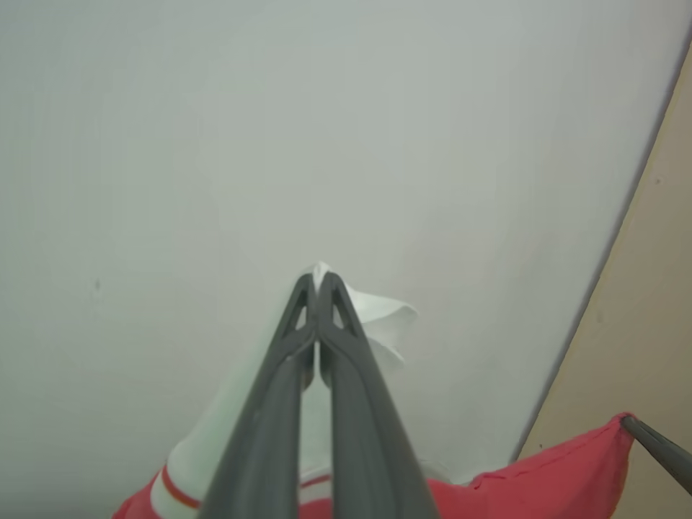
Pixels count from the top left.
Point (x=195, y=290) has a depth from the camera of 510 mm.
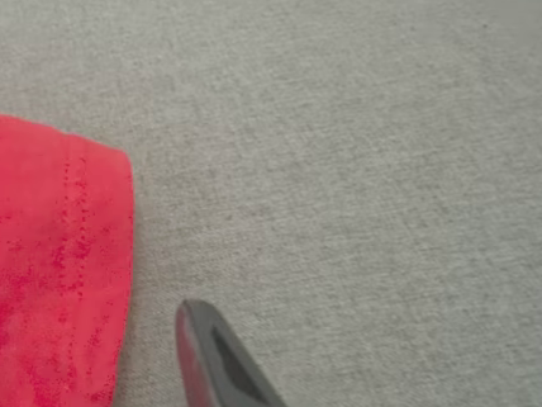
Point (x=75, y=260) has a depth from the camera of 163 mm.
